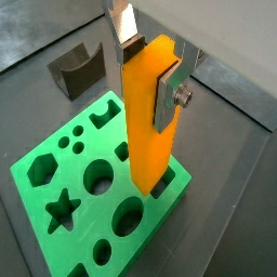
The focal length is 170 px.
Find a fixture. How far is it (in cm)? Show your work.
Location: (78, 70)
Edges: (58, 84), (102, 54)
Size in the image = sqrt((102 - 58)**2 + (84 - 54)**2) = 53 px
Physical size ~ 14.2 cm
Distance from the camera = focal length * physical size / size in the image = 170 * 14.2 / 53 = 45.5 cm
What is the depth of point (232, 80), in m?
0.432
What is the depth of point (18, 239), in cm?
29.1
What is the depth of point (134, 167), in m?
0.215
